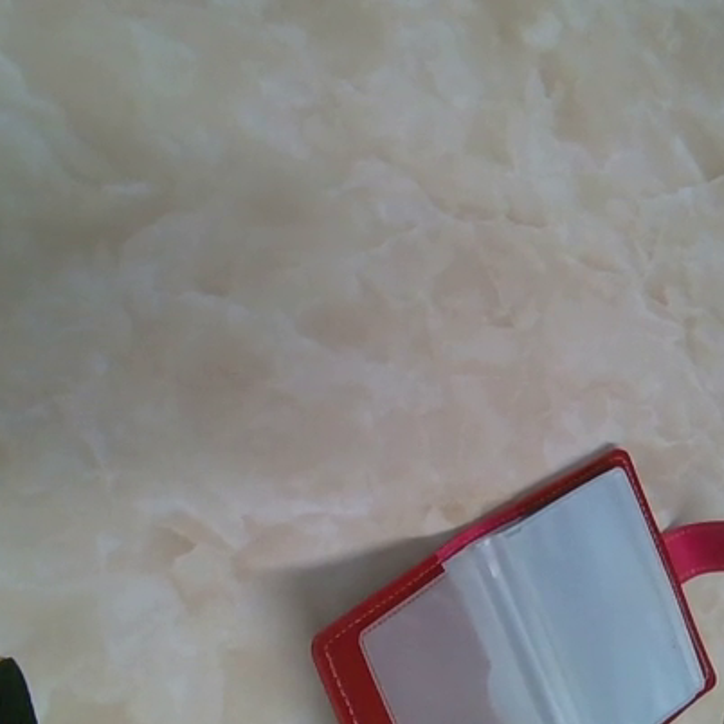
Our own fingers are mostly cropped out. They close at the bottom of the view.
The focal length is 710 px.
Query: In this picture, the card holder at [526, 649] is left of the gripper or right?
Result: Easy: right.
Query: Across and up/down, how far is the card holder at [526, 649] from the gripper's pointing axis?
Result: Shift 5.2 centimetres right and 9.9 centimetres down.
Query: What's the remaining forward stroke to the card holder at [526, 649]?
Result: Around 11.7 centimetres to go.
